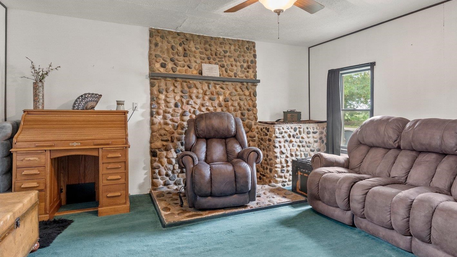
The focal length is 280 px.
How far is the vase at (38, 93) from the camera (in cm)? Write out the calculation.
Edge pixels: (38, 81), (38, 109)
True size: about 31.9 cm
Size in the image = 109 - 81 = 28 px
Depth = focal length * true size / size in the image = 280 * 31.9 / 28 = 319.0 cm
